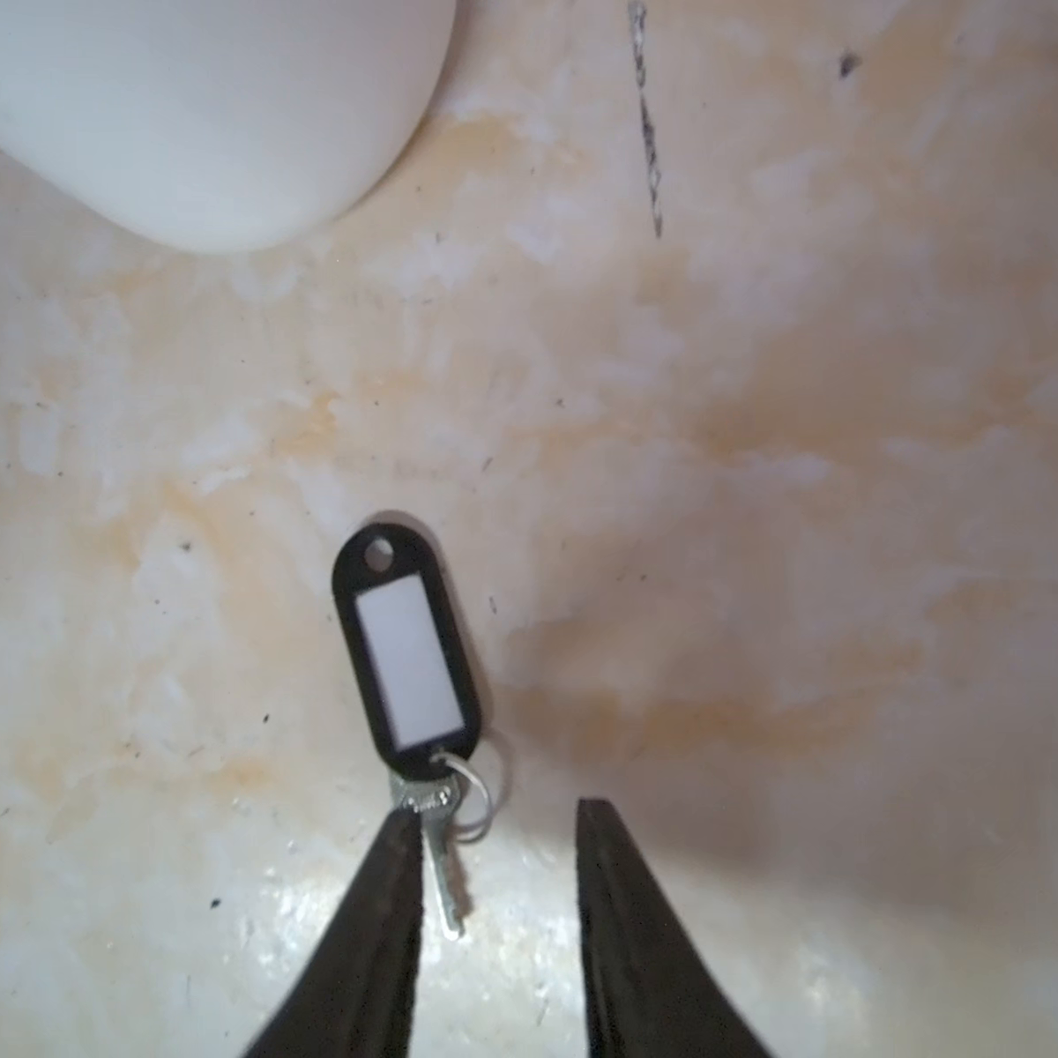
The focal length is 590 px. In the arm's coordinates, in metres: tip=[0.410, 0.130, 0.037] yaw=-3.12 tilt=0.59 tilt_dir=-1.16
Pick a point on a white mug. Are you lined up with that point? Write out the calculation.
White mug: pixel (153, 111)
Going straight down, the gripper lands at: (518, 799)
Gap right in the image ~ -0.044 m
Gap up in the image ~ 0.104 m
Image right, in the arm's axes = (cos(yaw), sin(yaw)) = (cos(-3.12), sin(-3.12)) = (-1.000, -0.022)
Image up, in the arm's axes = (-sin(yaw), cos(yaw)) = (0.022, -1.000)
Move = gap right * image right + gap up * image up = -0.044 * (-1.000, -0.022) + 0.104 * (0.022, -1.000) = (0.046, -0.103) m
New position = tip + move = (0.410, 0.130) + (0.046, -0.103) = (0.456, 0.027) m
Distance to move = sqrt(0.046**2 + (-0.103)**2) = 0.113 m
Lined up (within 0.02 m)? 0.113 >= 0.02, so no
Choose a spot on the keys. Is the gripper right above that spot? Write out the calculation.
Keys: pixel (410, 657)
Going straight down, the gripper lands at: (518, 799)
Gap right in the image ~ -0.021 m
Gap up in the image ~ 0.025 m
Image right, in the arm's axes = (cos(yaw), sin(yaw)) = (cos(-3.12), sin(-3.12)) = (-1.000, -0.022)
Image up, in the arm's axes = (-sin(yaw), cos(yaw)) = (0.022, -1.000)
Move = gap right * image right + gap up * image up = -0.021 * (-1.000, -0.022) + 0.025 * (0.022, -1.000) = (0.022, -0.025) m
New position = tip + move = (0.410, 0.130) + (0.022, -0.025) = (0.432, 0.105) m
Distance to move = sqrt(0.022**2 + (-0.025)**2) = 0.033 m
Lined up (within 0.02 m)? 0.033 >= 0.02, so no
